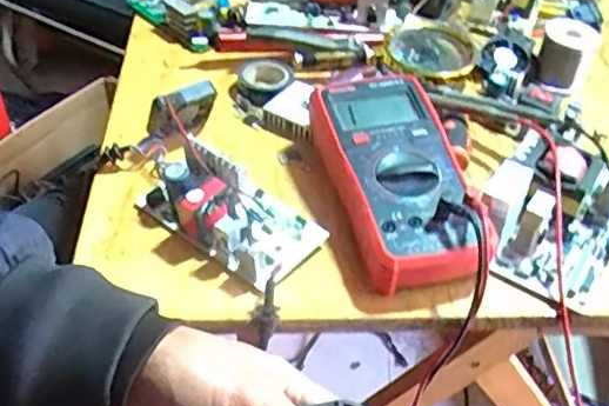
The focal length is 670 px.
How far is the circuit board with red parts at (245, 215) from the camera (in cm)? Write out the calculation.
Edge pixels: (157, 160), (305, 261)
True size ≈ 12.4 cm
Size in the image = √((305 − 157)² + (261 − 160)²) = 179 px
Distance from the camera = focal length × true size / size in the image = 670 × 12.4 / 179 = 46.4 cm
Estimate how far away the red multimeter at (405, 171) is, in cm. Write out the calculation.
Edge pixels: (353, 77), (436, 284)
True size ≈ 16.2 cm
Size in the image = √((436 − 353)² + (284 − 77)²) = 223 px
Distance from the camera = focal length × true size / size in the image = 670 × 16.2 / 223 = 48.7 cm
